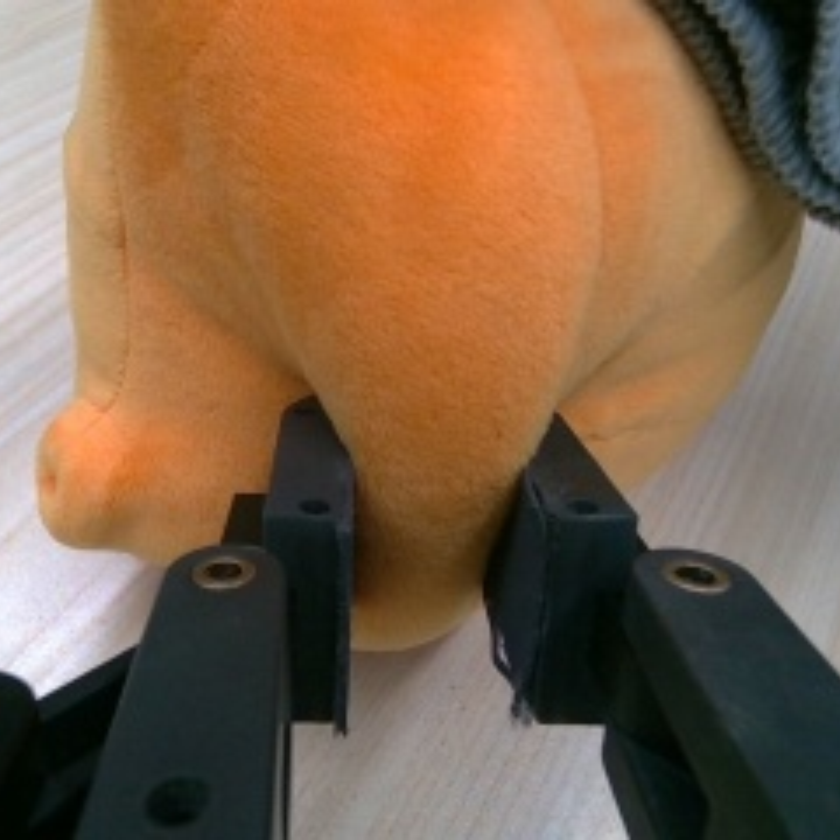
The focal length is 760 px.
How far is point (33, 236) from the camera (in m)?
0.213
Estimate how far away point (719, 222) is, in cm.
9.2
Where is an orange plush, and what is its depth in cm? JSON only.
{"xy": [425, 215], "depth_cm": 7.2}
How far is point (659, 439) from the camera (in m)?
0.121
